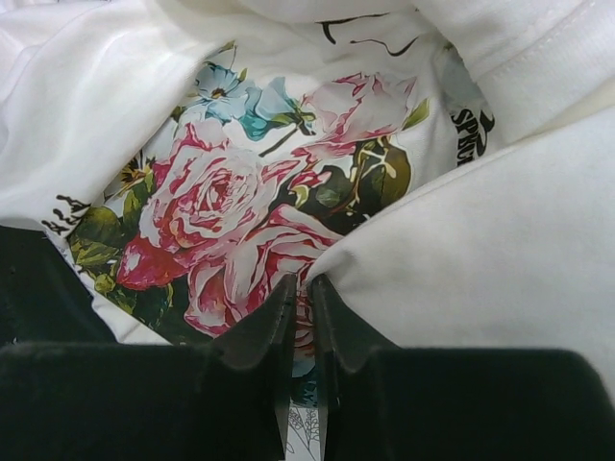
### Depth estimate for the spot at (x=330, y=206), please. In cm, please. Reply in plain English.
The spot at (x=330, y=206) appears at a camera distance of 14 cm.

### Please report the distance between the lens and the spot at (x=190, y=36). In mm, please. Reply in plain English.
The spot at (x=190, y=36) sits 189 mm from the camera.

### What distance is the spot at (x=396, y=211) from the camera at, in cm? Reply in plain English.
The spot at (x=396, y=211) lies at roughly 13 cm from the camera.

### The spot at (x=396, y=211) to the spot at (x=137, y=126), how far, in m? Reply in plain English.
A straight line from the spot at (x=396, y=211) to the spot at (x=137, y=126) would be 0.13 m long.

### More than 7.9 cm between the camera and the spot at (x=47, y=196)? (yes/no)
yes

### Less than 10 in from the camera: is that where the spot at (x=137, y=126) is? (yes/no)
yes

